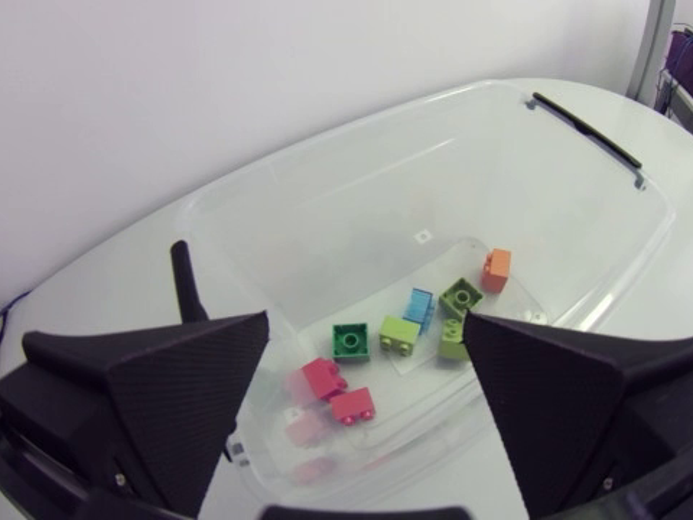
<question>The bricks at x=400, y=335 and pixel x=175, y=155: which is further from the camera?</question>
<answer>pixel x=175, y=155</answer>
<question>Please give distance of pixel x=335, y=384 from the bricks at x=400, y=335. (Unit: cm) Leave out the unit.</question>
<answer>7</answer>
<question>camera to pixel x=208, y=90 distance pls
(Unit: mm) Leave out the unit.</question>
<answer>384</answer>
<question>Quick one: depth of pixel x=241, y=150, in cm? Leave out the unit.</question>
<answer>48</answer>
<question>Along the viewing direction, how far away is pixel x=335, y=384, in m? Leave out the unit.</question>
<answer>0.25</answer>
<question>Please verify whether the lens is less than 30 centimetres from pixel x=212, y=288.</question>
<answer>yes</answer>
